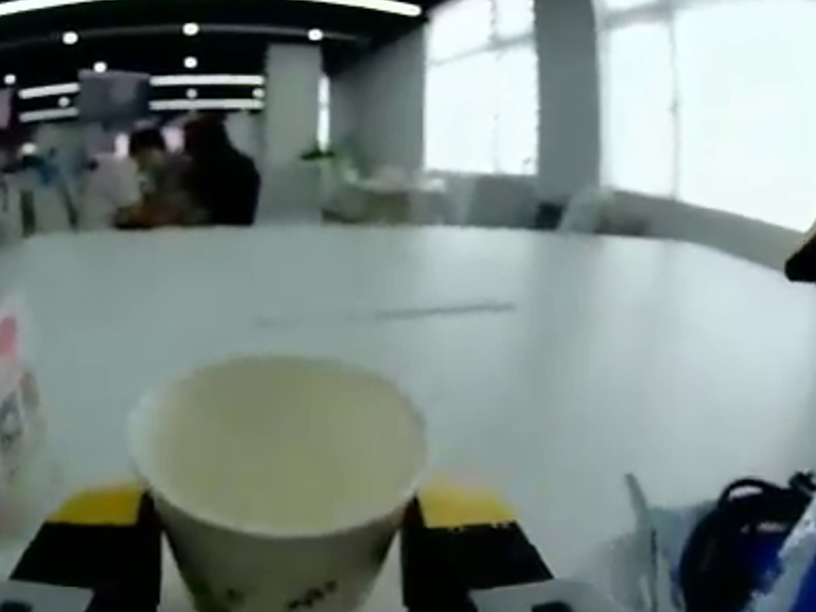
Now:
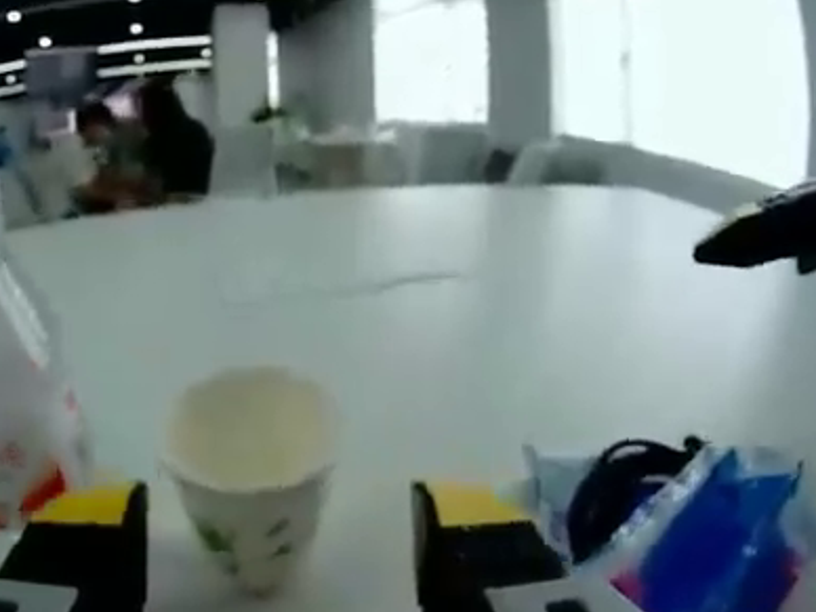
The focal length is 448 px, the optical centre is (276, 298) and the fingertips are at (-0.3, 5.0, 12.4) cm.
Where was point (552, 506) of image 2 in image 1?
[669, 561]
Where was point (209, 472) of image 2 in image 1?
[204, 494]
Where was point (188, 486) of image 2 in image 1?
[170, 512]
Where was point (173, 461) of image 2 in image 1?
[150, 472]
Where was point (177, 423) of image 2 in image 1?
[168, 415]
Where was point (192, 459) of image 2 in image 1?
[182, 469]
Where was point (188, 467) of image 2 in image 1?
[170, 484]
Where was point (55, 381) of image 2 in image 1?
out of view
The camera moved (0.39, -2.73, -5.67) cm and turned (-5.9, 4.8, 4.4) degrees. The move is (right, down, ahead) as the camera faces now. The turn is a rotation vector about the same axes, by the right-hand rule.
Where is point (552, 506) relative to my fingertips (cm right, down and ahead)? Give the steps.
Same point in image 1: (669, 561)
Lens distortion: too large to triangulate
Depth by eye: about 16.6 cm
Right of the camera: about 13.1 cm
Down from the camera: about 9.9 cm
From the fingertips = (right, down, depth) - fingertips = (13.1, 9.9, 16.6) - (-0.3, 5.0, 12.4) = (13.4, 4.9, 4.2) cm
Between the fingers? no
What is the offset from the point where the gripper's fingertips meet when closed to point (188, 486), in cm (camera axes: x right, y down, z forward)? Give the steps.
Same point in image 1: (170, 512)
Lens distortion: noticeable, but triangulation still works here
Corrected for the turn = (170, 512) rotated by (5.9, -4.8, -4.4) degrees = (150, 470)
Shift in x = 150 - 188 = -38 px
Pixels from centre = 150 - 276 = -126 px
Depth = (focal length * move right - pixels from centre * move ahead) / shift = (448 * 0.39 - (-126) * (-5.67)) / (-38) = (174.72 - 714.42) / (-38) = -539.7 / (-38) = 14.2 cm
Right of the camera: about -3.0 cm
Down from the camera: about 6.5 cm
From the fingertips = (right, down, depth) - fingertips = (-3.0, 6.5, 14.2) - (-0.3, 5.0, 12.4) = (-2.7, 1.5, 1.8) cm
Between the fingers? no
